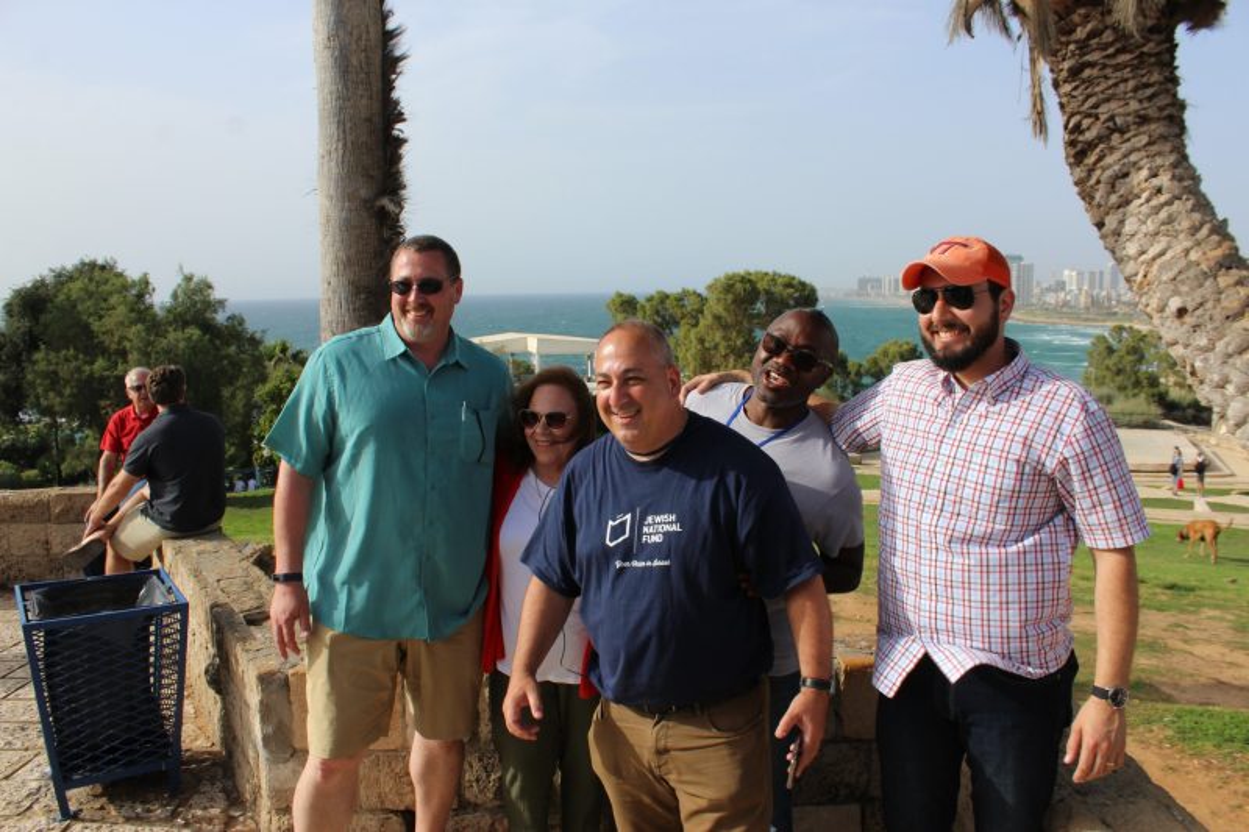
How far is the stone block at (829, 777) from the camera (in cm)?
368.8
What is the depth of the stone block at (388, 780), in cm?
369.5
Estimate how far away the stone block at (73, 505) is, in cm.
846.9
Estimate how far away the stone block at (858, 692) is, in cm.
362.7
